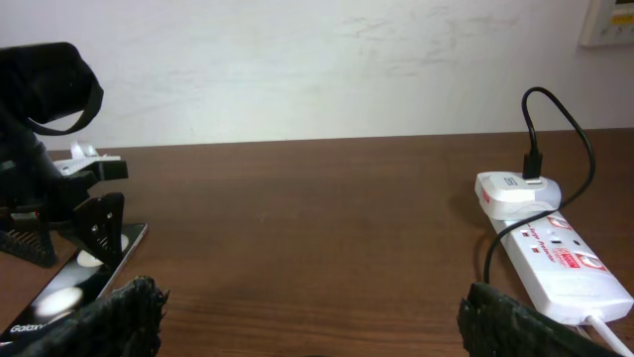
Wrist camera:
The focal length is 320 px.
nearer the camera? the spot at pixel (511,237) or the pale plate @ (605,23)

the spot at pixel (511,237)

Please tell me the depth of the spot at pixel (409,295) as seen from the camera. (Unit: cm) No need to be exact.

approximately 29 cm

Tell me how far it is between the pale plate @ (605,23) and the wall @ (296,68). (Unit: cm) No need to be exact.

approximately 47 cm

